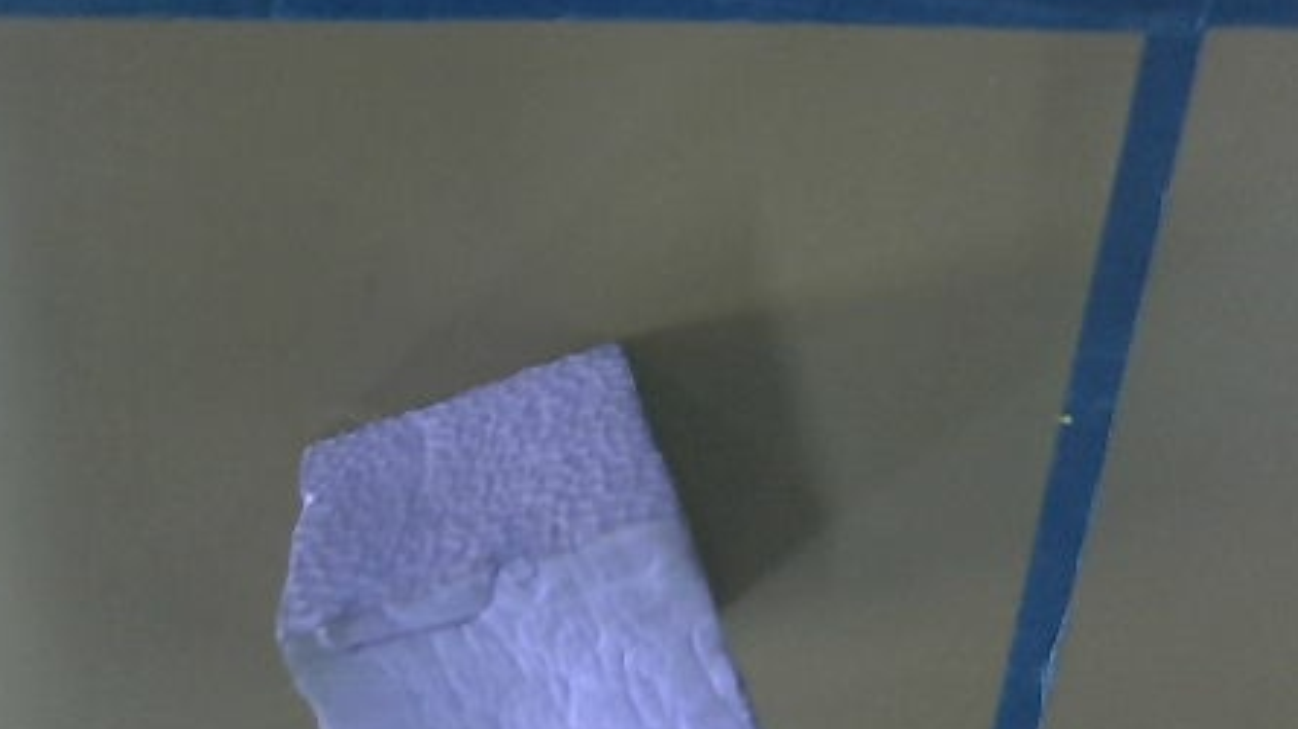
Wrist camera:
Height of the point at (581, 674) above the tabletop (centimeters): 6.1
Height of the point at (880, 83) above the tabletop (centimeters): 0.0
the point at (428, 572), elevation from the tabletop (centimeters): 5.4
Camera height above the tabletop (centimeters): 20.8
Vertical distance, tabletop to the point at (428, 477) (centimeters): 2.7
